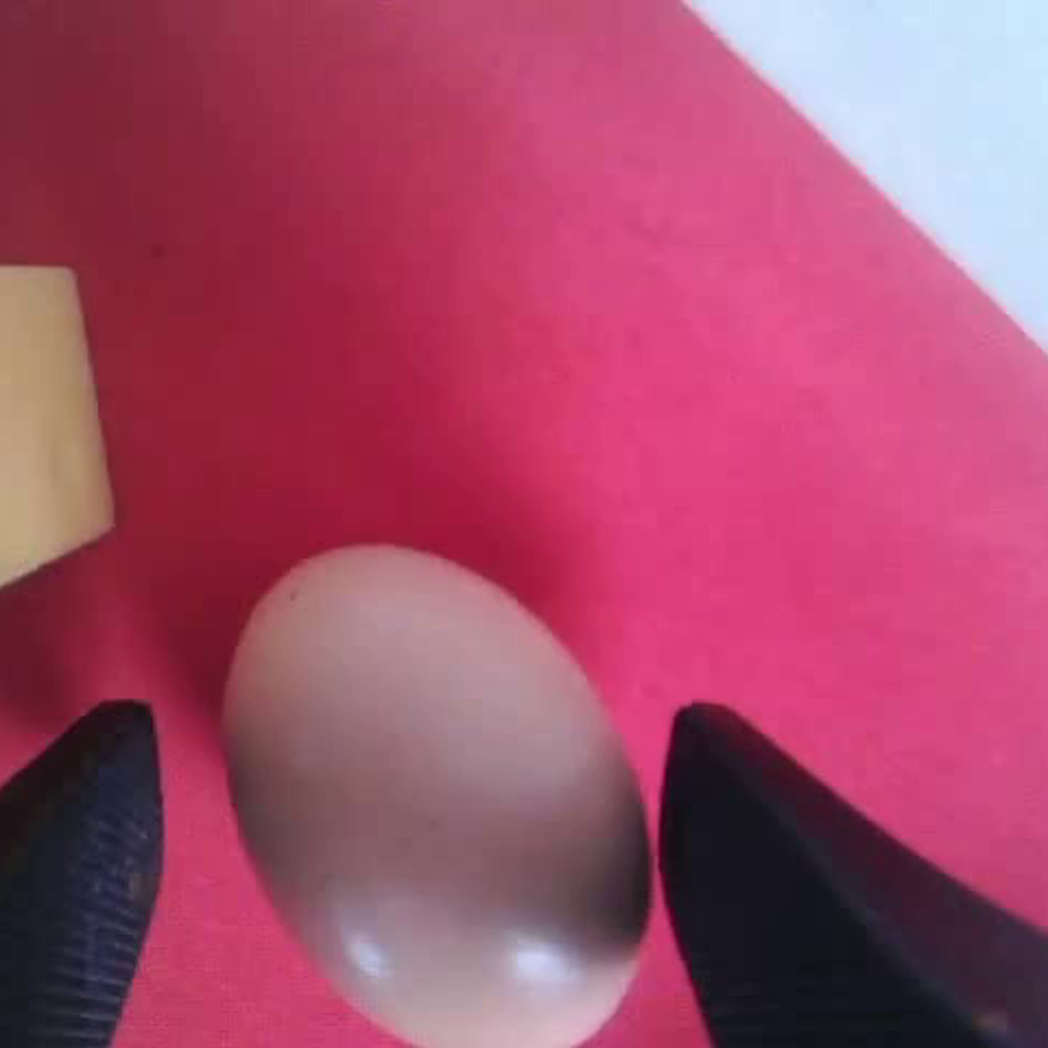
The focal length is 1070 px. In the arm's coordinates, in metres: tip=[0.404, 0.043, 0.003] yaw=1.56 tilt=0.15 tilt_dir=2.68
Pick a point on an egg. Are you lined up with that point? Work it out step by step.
Egg: at (435, 789)
Going straight down, the gripper lands at: (421, 784)
Offset right in the picture ≈ -0.001 m
Offset up in the picture ≈ 0.010 m
Picture right, in the arm's axes = (cos(yaw), sin(yaw)) = (cos(1.56), sin(1.56)) = (0.011, 1.000)
Picture up, in the arm's axes = (-sin(yaw), cos(yaw)) = (-1.000, 0.011)
Move = offset right * picture right + offset up * picture up = -0.001 * (0.011, 1.000) + 0.010 * (-1.000, 0.011) = (-0.010, -0.001) m
New position = tip + move = (0.404, 0.043) + (-0.010, -0.001) = (0.394, 0.042) m
Length of the move = sqrt((-0.010)^2 + (-0.001)^2) = 0.010 m
Lined up (within 0.02 m)? 0.010 < 0.02, so yes
